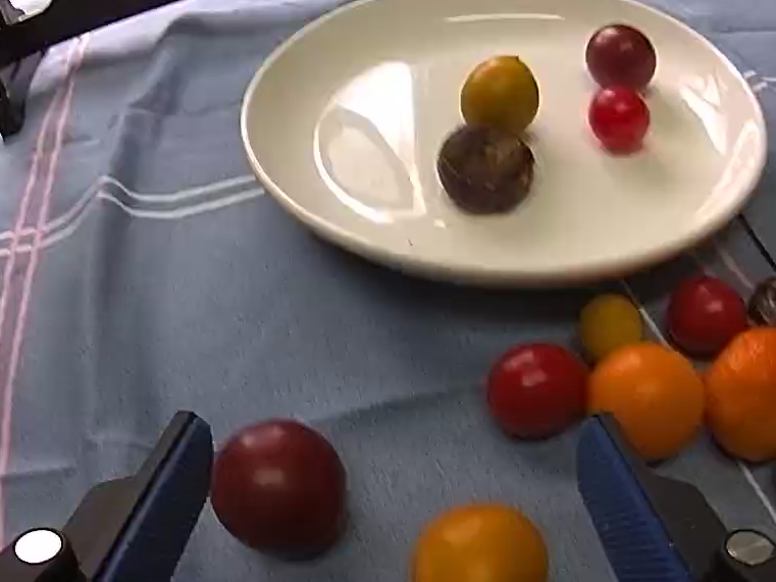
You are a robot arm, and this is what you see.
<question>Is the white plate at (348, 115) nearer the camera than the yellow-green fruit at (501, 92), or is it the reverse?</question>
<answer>Comparing how far the white plate at (348, 115) and the yellow-green fruit at (501, 92) are from the camera, the nearer is the yellow-green fruit.</answer>
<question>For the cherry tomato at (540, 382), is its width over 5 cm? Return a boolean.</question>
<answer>False</answer>
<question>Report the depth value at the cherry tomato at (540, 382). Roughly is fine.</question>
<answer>Relative to the camera, the cherry tomato at (540, 382) sits at a depth of 19 cm.</answer>
